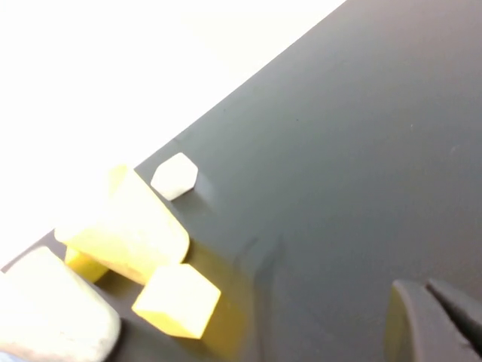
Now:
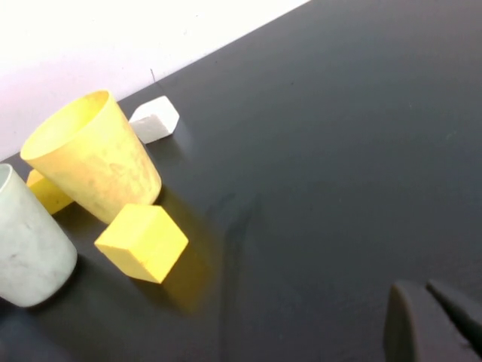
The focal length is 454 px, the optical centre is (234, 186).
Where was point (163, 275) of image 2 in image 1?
[202, 330]
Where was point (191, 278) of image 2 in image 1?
[228, 330]
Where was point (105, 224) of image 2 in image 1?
[142, 285]
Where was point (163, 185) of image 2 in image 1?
[191, 239]
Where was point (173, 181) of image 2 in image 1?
[200, 234]
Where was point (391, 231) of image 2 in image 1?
[410, 256]
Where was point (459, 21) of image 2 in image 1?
[447, 34]
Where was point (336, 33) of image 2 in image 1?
[331, 65]
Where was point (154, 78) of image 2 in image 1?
[171, 135]
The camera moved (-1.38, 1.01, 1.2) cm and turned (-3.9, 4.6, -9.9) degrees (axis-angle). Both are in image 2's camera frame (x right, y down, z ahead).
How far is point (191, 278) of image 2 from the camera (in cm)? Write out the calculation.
Match in image 1: (228, 330)
Lens distortion: small
Corrected for the turn = (228, 330) rotated by (3.9, -4.6, 9.9) degrees = (170, 291)
Parallax in x = 170 - 191 = -21 px
Pixels from centre = 170 - 234 = -64 px
Depth = (focal length × move right - pixels from centre × move ahead) / parallax = (454 × (-1.38) - (-64) × 1.2) / (-21) = (-626.52 - (-76.8)) / (-21) = -549.72 / (-21) = 26.2 cm
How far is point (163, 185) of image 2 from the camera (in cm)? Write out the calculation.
Match in image 1: (191, 239)
Lens distortion: small
Corrected for the turn = (191, 239) rotated by (3.9, -4.6, 9.9) degrees = (148, 197)
Parallax in x = 148 - 163 = -15 px
Pixels from centre = 148 - 234 = -86 px
Depth = (focal length × move right - pixels from centre × move ahead) / parallax = (454 × (-1.38) - (-86) × 1.2) / (-15) = (-626.52 - (-103.2)) / (-15) = -523.32 / (-15) = 34.9 cm
